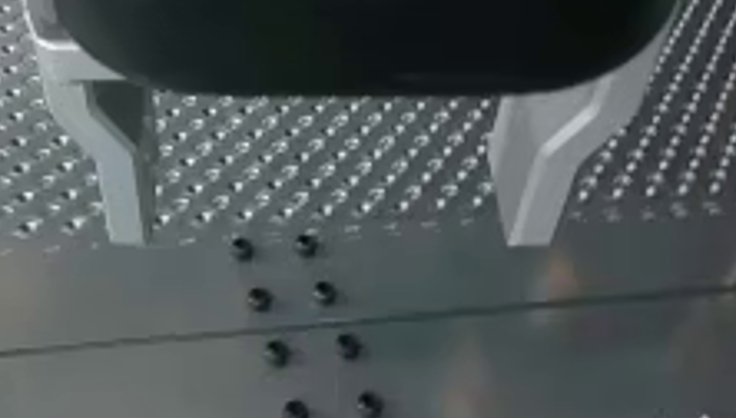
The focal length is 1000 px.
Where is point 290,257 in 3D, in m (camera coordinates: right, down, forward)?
(-0.035, 0.022, 0.455)

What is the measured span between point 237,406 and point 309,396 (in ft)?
0.098

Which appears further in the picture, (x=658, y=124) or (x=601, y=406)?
(x=658, y=124)

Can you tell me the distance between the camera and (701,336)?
1.561 feet

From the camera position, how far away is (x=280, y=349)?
16.06 inches

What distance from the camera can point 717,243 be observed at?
530 mm

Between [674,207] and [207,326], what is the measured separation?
265mm

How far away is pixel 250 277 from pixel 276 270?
1.3 centimetres

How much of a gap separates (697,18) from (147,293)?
1.535 feet

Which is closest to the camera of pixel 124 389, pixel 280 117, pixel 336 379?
pixel 124 389

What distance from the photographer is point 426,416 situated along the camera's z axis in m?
0.405

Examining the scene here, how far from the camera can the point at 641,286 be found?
49.2 centimetres

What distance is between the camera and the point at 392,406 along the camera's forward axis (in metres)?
0.405

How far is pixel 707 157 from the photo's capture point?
0.589 m

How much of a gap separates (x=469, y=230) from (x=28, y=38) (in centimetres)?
26.1

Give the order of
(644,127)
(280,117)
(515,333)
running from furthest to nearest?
(644,127) > (280,117) > (515,333)

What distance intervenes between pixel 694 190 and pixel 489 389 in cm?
20.4

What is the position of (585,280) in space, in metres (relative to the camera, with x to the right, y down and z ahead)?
(0.100, 0.033, 0.487)

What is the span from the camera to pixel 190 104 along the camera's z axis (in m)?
0.527

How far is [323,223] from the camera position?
47.7cm

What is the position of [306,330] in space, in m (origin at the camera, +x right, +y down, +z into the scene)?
(-0.026, 0.051, 0.424)

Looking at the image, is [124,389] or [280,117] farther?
[280,117]
